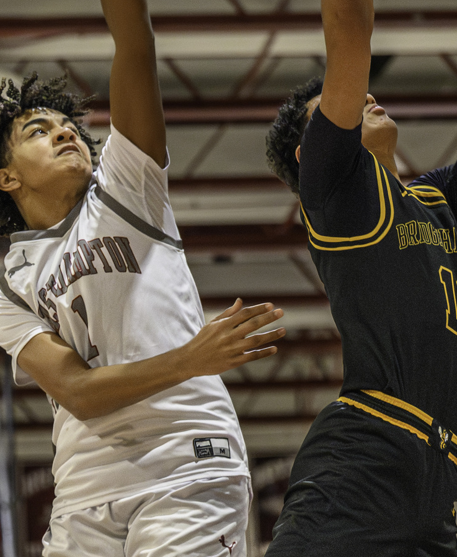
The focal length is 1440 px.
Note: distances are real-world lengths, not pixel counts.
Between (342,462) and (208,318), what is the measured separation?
13530 millimetres

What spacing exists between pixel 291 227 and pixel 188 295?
1089cm

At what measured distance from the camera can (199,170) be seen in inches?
560

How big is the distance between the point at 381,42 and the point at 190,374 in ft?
25.4

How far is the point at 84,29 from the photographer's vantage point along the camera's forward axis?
10719 millimetres

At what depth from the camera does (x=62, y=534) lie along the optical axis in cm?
396

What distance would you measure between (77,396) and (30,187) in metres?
0.82

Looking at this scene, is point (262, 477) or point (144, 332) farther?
point (262, 477)

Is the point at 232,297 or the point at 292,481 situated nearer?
the point at 292,481

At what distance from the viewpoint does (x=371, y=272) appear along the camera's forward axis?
12.4 feet

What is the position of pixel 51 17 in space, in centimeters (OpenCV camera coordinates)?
(-135, -199, 1108)

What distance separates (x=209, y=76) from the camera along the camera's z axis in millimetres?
12942

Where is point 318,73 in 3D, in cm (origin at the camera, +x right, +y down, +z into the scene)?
(80, -182, 1282)

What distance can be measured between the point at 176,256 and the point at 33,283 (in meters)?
0.42

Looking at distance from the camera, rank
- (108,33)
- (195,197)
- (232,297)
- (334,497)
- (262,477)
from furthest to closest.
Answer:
(262,477) > (232,297) > (195,197) > (108,33) > (334,497)

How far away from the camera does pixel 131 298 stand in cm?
403

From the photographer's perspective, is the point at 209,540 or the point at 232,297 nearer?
the point at 209,540

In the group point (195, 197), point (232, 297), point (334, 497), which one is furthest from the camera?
point (232, 297)

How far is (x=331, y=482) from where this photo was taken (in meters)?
3.64

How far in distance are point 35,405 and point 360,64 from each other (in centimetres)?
1807

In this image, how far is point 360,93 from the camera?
3.67 meters

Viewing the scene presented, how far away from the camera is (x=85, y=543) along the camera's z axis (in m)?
3.90

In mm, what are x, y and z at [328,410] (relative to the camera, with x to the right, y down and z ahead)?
(267, 349, 3829)
